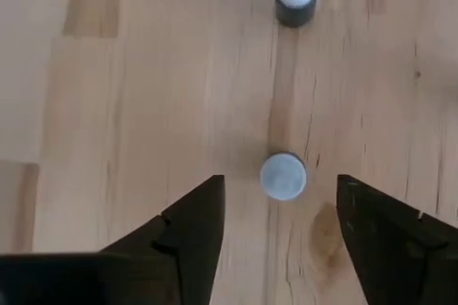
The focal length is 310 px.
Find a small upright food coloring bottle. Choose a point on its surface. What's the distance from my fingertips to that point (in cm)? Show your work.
Where the fingertips would meet: at (281, 186), depth ≈ 10.9 cm
Small upright food coloring bottle: at (284, 175), depth ≈ 11.2 cm
Ahead = object depth - fingertip depth = 11.2 - 10.9 = 0.3 cm
Right of the fingertips ≈ 0.1 cm
Down from the fingertips ≈ -0.3 cm
Straight-line distance = sqrt(ahead^2 + right^2 + down^2) = sqrt(0.3^2 + 0.1^2 + (-0.3)^2) = 0.4 cm
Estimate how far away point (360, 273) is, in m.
0.087
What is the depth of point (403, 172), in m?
0.143
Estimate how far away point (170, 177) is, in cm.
15.6
